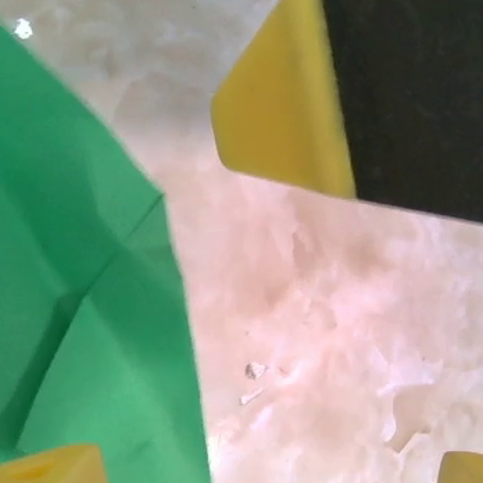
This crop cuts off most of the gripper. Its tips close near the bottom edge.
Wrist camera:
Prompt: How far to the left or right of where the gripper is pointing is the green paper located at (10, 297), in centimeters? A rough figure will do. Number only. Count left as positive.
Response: 7

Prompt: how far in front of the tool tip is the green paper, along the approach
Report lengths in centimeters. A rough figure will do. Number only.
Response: 7

